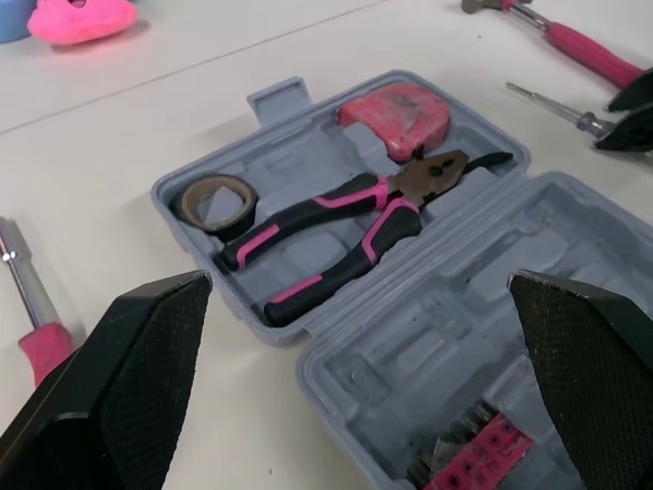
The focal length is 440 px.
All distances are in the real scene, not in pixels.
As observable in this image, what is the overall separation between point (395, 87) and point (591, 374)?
257 millimetres

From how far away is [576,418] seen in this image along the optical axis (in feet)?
0.25

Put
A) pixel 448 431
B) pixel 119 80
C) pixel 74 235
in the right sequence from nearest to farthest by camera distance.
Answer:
1. pixel 448 431
2. pixel 74 235
3. pixel 119 80

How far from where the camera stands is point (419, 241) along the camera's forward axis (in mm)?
225

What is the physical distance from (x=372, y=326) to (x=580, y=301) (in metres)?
0.13

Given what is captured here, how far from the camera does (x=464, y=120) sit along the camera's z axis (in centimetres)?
28.5

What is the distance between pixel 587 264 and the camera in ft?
0.74

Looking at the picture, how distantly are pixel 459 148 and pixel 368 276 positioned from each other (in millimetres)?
122

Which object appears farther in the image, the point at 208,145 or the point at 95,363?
the point at 208,145

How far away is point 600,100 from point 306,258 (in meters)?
0.27

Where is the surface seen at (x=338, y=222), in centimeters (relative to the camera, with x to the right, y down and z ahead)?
(0.6, -1.2, 24.0)

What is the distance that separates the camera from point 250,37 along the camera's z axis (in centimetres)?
36.9

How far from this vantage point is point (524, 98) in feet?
1.09

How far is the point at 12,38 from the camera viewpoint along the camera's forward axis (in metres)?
0.36

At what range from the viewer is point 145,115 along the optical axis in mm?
305

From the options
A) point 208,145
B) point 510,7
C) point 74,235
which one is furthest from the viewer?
point 510,7

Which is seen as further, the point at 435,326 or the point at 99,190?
the point at 99,190

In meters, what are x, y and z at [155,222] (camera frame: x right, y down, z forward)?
(-0.097, -0.013, 0.248)

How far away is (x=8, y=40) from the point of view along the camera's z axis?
14.04 inches

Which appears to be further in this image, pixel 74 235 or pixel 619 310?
pixel 74 235

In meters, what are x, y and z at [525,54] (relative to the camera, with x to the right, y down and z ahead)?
(0.166, -0.160, 0.369)

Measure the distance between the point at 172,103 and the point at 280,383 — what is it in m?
0.22

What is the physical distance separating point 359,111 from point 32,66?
263 millimetres
